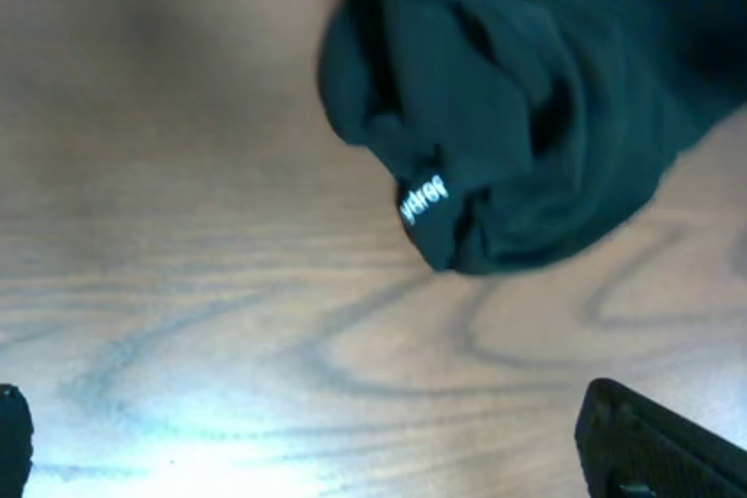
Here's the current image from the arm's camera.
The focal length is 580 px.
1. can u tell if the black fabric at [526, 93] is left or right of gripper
Right
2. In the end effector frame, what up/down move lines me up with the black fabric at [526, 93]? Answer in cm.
Up 0.3 centimeters
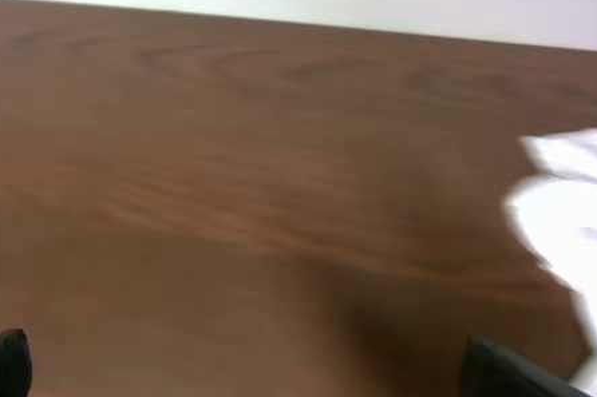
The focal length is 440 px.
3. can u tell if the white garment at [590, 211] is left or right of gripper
Right
